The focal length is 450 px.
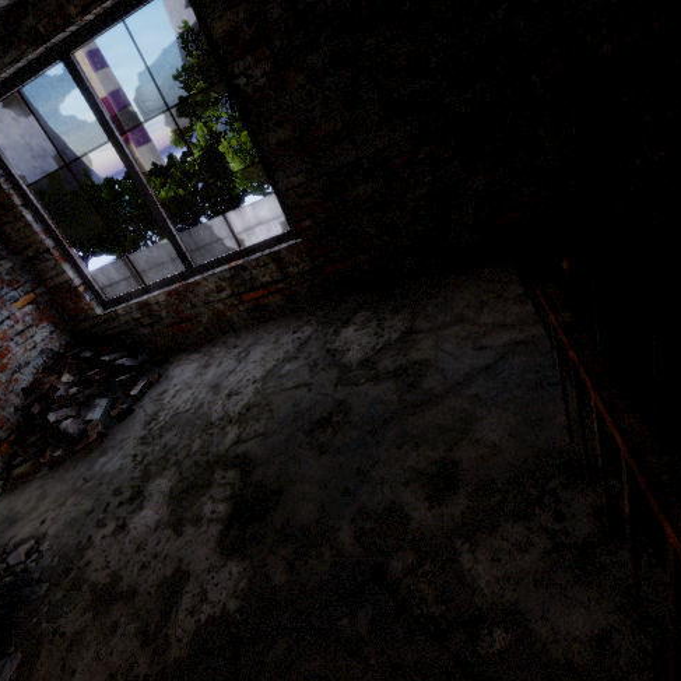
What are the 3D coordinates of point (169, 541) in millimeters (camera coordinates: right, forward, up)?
(-1018, 2538, -1198)

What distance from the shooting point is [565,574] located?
5.44 feet

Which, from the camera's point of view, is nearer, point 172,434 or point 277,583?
point 277,583

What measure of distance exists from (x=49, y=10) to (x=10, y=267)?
241 centimetres

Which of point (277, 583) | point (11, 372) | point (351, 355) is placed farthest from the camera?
point (11, 372)

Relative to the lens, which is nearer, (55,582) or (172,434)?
(55,582)

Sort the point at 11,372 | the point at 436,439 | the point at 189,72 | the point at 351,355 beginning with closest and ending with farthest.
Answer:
1. the point at 436,439
2. the point at 351,355
3. the point at 11,372
4. the point at 189,72

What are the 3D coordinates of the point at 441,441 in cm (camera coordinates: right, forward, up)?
(54, 245, -55)

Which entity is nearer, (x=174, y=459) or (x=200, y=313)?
(x=174, y=459)

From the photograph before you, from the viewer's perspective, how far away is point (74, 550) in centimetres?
279

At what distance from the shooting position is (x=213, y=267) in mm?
4689

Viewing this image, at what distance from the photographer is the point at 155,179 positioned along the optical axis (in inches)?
867

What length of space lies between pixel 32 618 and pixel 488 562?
257cm

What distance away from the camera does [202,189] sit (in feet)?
71.8

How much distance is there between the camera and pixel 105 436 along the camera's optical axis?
3.99 meters

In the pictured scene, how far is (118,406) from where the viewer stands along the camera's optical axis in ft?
14.2

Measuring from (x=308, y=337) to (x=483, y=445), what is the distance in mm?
2171

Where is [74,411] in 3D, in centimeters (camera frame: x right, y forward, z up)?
(-256, 413, -69)

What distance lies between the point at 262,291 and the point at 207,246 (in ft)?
56.5

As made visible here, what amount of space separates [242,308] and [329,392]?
6.36ft

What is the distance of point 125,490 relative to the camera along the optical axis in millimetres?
3158

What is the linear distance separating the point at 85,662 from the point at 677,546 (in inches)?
99.5

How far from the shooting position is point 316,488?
8.13 feet
